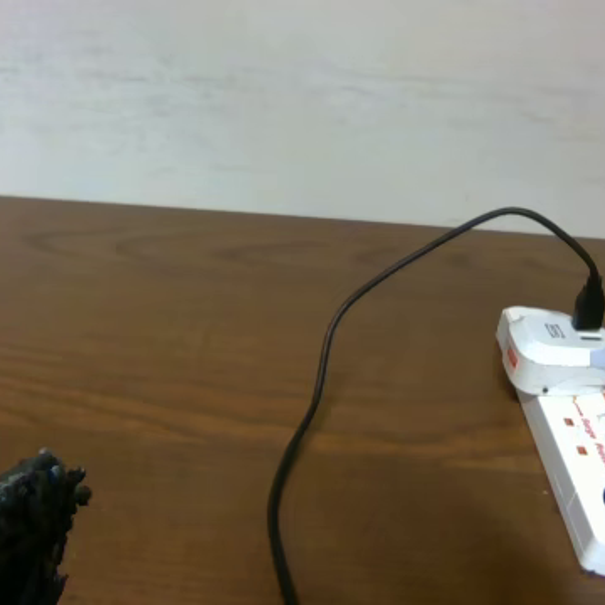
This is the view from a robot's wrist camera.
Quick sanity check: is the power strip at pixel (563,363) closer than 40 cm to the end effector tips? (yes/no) yes
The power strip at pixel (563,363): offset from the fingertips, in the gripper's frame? right 13.8 cm; down 9.6 cm; forward 20.4 cm
